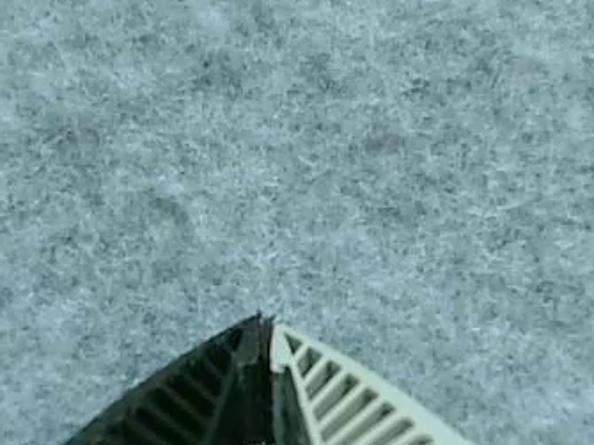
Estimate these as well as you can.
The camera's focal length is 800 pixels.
distance between the surface at x=488, y=396 and the surface at x=197, y=179 (centimeters):
6.1
estimated 3D distance, the surface at x=238, y=277 to the surface at x=309, y=201 (centimeters):
1.8
the surface at x=27, y=25 distance from the surface at x=247, y=252 (centimeters):
5.5
the surface at x=247, y=252 distance from viewpoint (centimeters):
13.6
